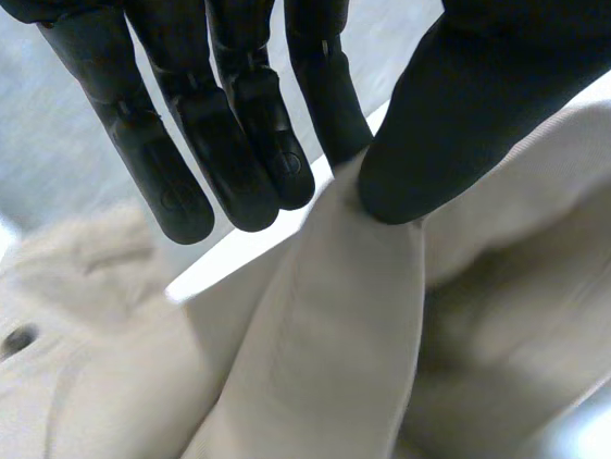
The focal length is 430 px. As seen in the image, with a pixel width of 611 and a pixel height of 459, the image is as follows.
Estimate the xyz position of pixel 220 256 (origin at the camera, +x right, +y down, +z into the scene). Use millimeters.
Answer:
(-97, 30, 484)

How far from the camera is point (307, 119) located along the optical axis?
20.53 inches

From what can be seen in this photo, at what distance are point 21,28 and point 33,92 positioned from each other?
6.0 centimetres

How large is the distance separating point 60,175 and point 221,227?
0.185m

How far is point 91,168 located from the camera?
0.466 meters

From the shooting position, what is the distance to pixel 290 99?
20.04 inches

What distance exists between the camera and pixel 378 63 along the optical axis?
0.531 m

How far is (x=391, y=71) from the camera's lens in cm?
53.8

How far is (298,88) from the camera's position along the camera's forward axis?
50.7 cm

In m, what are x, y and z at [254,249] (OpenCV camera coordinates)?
(-0.051, 0.020, 0.431)

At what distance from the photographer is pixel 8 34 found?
0.413 meters

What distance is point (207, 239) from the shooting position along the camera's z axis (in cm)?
52.5

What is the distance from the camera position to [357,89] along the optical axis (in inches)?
20.98

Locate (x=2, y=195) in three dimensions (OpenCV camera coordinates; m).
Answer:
(-0.323, -0.037, 0.448)
